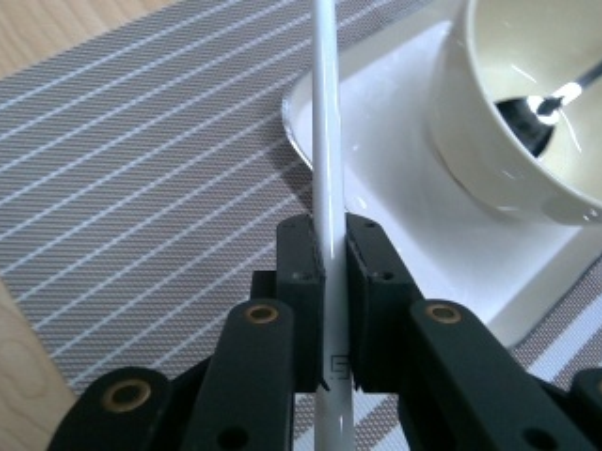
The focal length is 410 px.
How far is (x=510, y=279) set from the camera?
0.656 feet

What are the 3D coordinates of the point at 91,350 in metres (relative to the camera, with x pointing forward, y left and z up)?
(0.155, 0.081, -0.048)

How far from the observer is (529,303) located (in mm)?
192

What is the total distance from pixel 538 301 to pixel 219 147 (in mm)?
162

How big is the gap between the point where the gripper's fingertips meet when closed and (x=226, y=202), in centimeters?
8.0

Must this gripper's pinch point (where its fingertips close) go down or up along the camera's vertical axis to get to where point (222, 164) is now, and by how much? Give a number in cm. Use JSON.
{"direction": "up", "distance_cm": 3.4}

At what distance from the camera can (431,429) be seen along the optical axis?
66 millimetres

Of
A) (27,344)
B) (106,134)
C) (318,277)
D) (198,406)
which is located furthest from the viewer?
(106,134)

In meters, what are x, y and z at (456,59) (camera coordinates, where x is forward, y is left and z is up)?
(0.151, -0.057, 0.061)

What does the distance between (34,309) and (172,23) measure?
5.67 inches

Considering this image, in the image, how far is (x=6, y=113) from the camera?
0.558 ft

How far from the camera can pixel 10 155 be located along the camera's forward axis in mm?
166

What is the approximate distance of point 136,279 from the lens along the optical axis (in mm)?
165

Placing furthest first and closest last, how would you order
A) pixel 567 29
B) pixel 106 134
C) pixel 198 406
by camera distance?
pixel 567 29
pixel 106 134
pixel 198 406

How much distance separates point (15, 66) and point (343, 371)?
191 millimetres

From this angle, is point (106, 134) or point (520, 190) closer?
point (520, 190)

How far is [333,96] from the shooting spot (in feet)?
0.345

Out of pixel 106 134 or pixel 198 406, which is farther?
pixel 106 134

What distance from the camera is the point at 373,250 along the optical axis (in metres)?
0.087

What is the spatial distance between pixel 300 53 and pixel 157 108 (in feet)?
0.253

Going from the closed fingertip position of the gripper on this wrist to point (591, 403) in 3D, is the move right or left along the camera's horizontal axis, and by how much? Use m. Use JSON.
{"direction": "right", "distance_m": 0.033}

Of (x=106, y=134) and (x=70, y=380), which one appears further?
(x=106, y=134)

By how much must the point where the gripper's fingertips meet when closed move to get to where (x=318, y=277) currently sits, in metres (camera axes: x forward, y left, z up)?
(-0.032, 0.002, -0.004)

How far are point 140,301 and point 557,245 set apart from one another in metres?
0.202

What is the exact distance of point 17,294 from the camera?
0.155m

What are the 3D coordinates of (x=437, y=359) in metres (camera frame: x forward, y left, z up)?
(0.061, -0.020, -0.020)

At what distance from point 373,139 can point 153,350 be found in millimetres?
138
